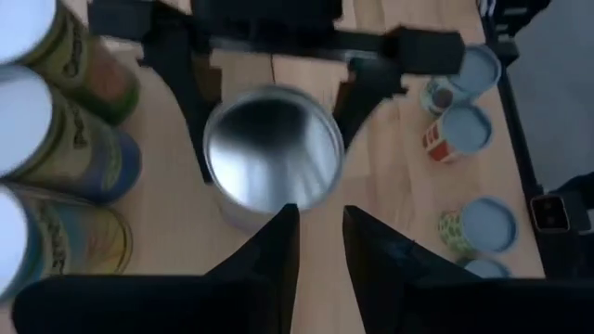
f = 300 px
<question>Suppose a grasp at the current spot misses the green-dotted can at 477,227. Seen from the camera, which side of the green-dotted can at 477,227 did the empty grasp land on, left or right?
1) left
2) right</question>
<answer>1</answer>
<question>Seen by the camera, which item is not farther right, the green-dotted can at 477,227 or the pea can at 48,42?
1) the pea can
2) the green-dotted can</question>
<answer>1</answer>
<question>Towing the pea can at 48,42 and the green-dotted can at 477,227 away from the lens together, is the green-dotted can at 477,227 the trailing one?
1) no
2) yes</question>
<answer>1</answer>
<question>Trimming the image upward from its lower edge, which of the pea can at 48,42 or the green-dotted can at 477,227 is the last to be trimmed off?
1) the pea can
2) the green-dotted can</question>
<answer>1</answer>
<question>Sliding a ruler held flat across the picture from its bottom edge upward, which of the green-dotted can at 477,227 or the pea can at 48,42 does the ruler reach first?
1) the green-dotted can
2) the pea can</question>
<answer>1</answer>
